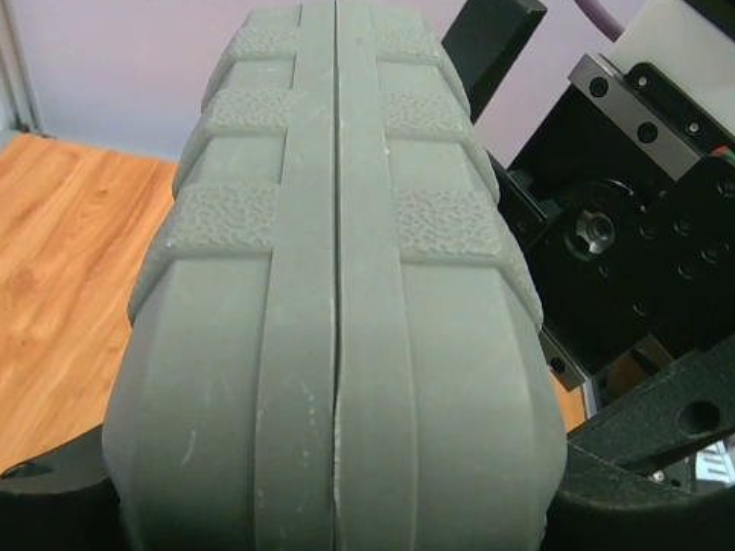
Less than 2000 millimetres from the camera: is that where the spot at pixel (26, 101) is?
Yes
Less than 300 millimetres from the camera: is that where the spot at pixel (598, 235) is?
Yes
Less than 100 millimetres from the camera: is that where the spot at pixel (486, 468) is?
Yes
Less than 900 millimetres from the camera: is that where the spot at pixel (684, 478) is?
Yes
